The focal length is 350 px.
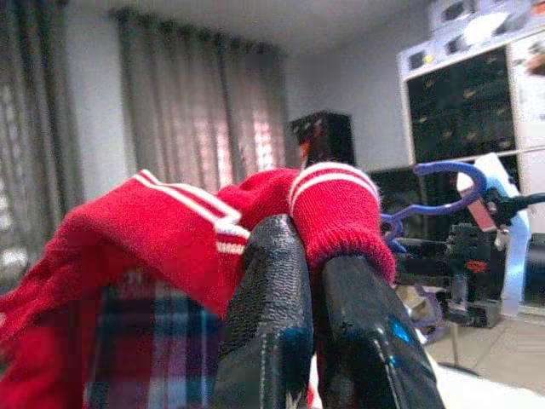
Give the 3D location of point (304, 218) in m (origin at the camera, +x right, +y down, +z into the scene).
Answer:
(0.006, 0.004, 0.080)

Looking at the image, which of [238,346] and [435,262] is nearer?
[238,346]

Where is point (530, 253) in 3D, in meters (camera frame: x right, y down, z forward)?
(0.149, 0.030, 0.204)

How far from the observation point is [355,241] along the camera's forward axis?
0.07 metres

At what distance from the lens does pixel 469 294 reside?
0.735 ft

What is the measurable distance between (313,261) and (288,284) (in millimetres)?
11

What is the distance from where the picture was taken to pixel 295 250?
0.07m

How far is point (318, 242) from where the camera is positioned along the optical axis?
71 mm

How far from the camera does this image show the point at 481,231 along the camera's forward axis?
223 mm

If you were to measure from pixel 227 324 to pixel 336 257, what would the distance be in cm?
2.4

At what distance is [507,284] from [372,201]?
0.562 ft

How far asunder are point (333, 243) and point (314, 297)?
0.01 m

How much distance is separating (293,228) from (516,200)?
18.6cm

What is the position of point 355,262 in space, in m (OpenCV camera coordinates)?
(0.015, 0.011, 0.067)

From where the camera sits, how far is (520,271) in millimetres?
203

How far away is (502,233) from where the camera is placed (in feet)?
0.69

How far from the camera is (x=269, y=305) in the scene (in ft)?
0.19

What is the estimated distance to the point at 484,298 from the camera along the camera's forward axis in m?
0.22
